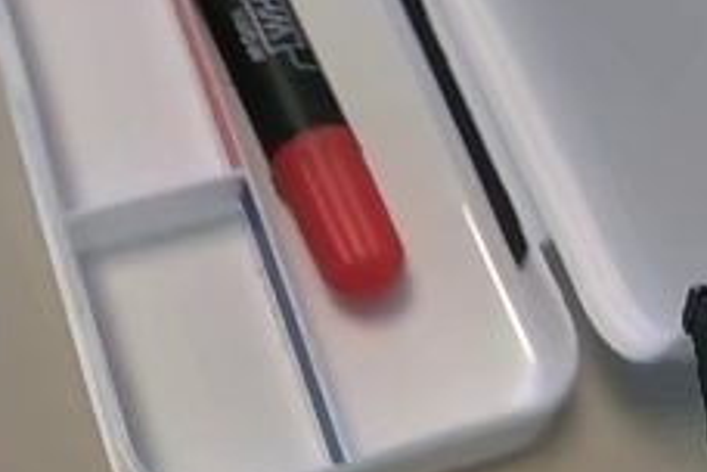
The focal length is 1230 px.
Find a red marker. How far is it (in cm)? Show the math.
Position in the image: (314, 156)
Endpoints: (227, 67), (302, 31)
Span in the image = √((302 − 227)² + (67 − 31)²) = 83 px
Physical span ≈ 1.7 cm
Depth = focal length × physical span / span in the image = 1230 × 1.7 / 83 = 25.2 cm
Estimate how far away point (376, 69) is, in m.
0.26
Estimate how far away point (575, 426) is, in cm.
22.8
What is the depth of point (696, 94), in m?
0.19
